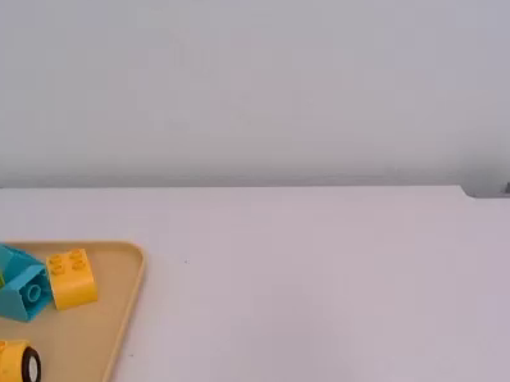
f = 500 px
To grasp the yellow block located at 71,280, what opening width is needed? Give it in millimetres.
That'd be about 31 millimetres.
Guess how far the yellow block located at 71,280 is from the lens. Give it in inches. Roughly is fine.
Around 15 inches.
